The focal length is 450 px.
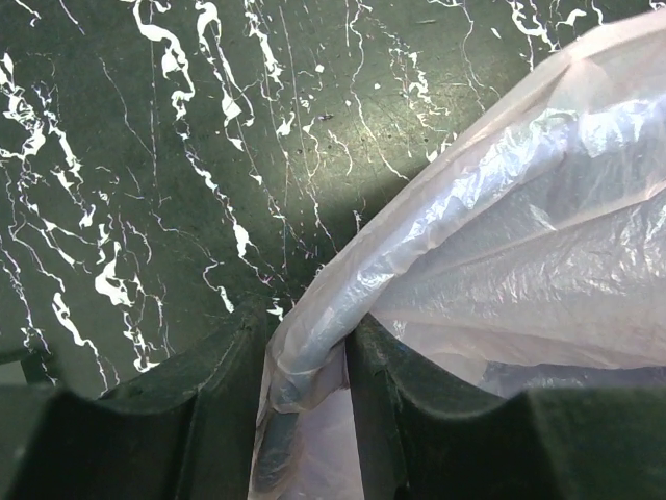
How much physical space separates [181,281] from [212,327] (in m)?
0.049

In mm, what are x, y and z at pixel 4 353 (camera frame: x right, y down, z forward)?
(-304, 96, 396)

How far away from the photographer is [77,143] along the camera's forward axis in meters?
0.373

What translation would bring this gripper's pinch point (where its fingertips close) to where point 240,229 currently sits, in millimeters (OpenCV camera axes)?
(-70, -37, 236)

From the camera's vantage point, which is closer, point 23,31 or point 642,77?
point 642,77

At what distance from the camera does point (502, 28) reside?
14.41 inches

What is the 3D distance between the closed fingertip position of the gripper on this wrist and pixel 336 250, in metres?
0.240

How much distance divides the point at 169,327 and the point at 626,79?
1.229 ft

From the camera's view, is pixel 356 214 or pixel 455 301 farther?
pixel 356 214

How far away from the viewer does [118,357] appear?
0.398m

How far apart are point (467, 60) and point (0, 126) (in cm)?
39.8

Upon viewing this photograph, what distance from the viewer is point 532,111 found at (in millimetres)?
110

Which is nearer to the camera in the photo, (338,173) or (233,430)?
(233,430)

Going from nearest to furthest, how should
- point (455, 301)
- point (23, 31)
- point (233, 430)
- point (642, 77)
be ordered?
1. point (233, 430)
2. point (642, 77)
3. point (455, 301)
4. point (23, 31)

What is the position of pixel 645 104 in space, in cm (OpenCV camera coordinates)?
(7.3, -3.4, 10.8)

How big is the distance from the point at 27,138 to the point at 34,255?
102 millimetres

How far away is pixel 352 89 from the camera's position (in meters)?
0.371

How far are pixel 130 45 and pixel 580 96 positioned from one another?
1.197 ft

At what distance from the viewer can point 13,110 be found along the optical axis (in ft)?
1.208

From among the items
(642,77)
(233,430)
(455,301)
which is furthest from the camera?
(455,301)

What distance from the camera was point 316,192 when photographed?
381mm

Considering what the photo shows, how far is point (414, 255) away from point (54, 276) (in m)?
0.387

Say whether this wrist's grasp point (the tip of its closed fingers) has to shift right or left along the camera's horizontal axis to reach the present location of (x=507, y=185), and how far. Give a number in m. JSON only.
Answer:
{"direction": "right", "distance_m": 0.051}

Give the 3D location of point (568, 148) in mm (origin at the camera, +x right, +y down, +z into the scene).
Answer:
(55, -24, 109)

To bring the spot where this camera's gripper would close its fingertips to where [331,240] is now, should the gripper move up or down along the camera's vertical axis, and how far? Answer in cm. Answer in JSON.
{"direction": "up", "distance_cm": 2.8}

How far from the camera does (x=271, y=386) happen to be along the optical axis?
12.2 centimetres

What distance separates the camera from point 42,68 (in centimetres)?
36.4
